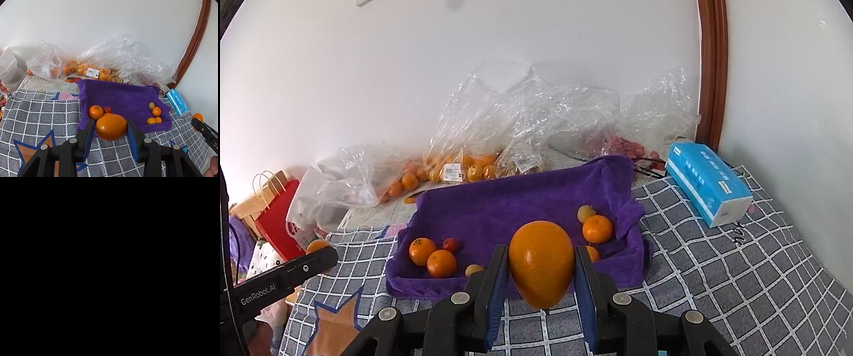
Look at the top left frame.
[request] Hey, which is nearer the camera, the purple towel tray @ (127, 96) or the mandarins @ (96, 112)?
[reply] The mandarins
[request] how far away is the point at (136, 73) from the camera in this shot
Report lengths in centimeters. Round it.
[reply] 45 centimeters
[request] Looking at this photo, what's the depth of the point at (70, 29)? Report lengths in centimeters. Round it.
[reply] 38 centimeters
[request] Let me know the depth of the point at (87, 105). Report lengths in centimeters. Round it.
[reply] 28 centimeters
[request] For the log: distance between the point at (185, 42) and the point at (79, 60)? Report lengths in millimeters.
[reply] 734 millimeters
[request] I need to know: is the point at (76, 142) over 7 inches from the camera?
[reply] Nope
